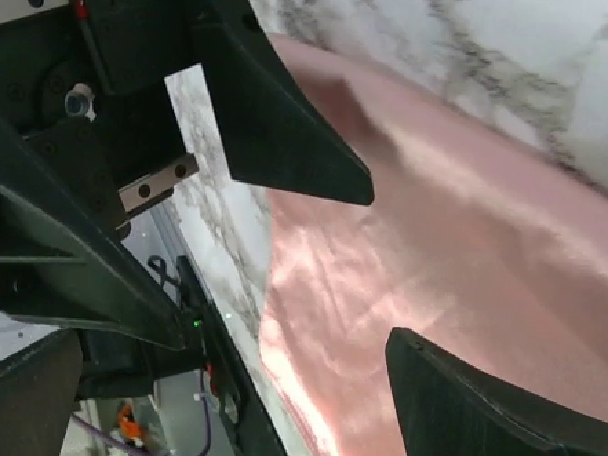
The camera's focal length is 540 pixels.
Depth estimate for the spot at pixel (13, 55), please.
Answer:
Around 18.4 cm.
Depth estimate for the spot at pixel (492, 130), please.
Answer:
Around 18.8 cm.
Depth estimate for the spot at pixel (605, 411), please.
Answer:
Around 16.1 cm.
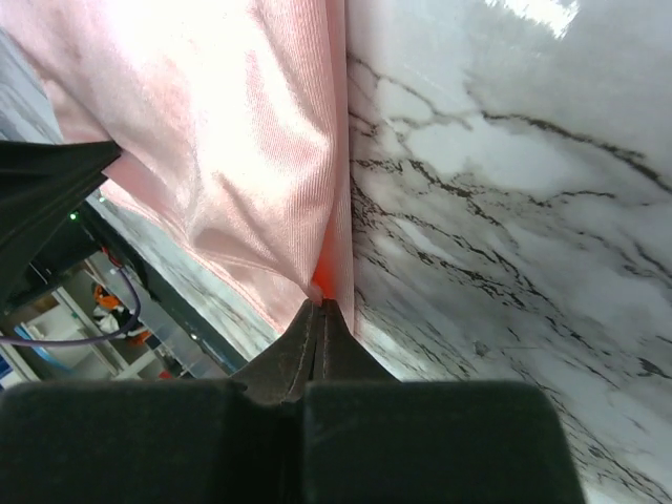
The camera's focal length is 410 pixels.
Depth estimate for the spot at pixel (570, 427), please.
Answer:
Around 11.5 cm.
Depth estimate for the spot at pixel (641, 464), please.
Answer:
Around 10.4 cm.
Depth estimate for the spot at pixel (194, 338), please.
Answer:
Around 48.7 cm.
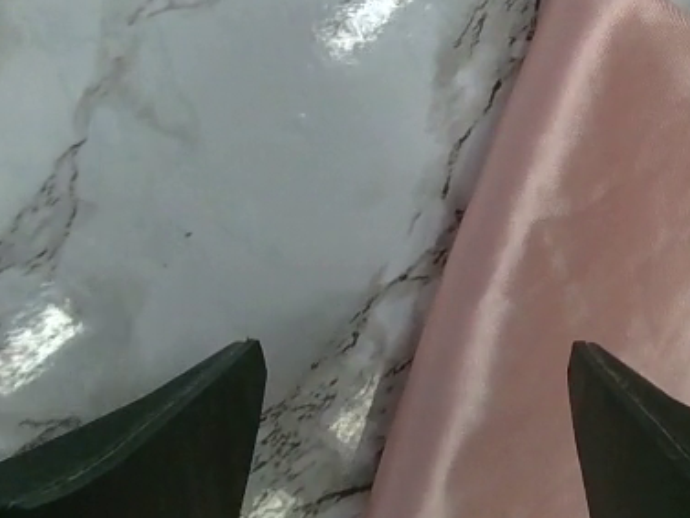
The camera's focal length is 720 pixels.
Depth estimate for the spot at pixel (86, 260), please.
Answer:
Around 18.3 cm.
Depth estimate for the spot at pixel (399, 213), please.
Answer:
Around 19.5 cm.
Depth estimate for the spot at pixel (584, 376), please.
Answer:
Around 13.1 cm.
